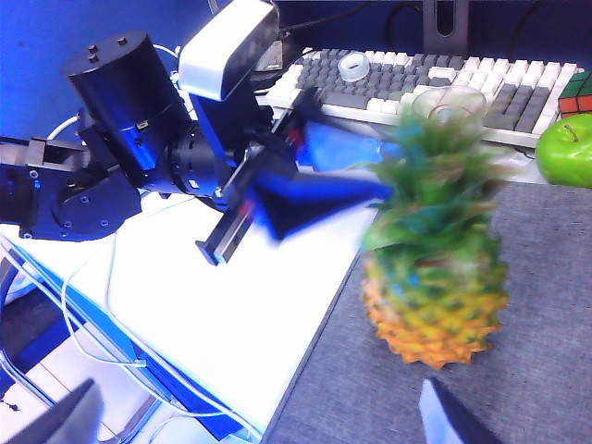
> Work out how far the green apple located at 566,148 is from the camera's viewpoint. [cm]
42.8 centimetres
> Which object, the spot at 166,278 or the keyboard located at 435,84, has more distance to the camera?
The keyboard located at 435,84
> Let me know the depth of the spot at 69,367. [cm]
130.5 centimetres
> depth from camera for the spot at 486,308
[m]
0.273 metres
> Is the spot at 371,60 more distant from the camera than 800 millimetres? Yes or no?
No
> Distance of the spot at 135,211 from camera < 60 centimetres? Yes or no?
Yes
